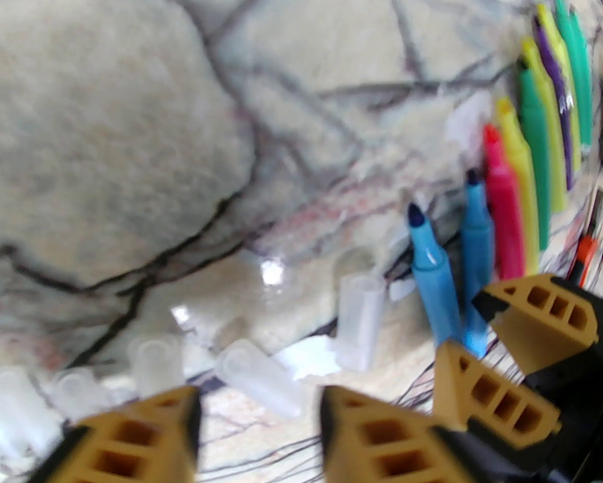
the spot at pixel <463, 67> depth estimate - 11.1cm.
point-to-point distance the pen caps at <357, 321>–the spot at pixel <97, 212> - 8.7cm.
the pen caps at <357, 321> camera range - 11.5cm.
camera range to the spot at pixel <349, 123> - 9.7cm.
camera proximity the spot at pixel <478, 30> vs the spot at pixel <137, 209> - The spot at pixel <137, 209>.
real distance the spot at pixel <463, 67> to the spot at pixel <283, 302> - 11.2cm.
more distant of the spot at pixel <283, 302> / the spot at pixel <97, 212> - The spot at pixel <283, 302>.
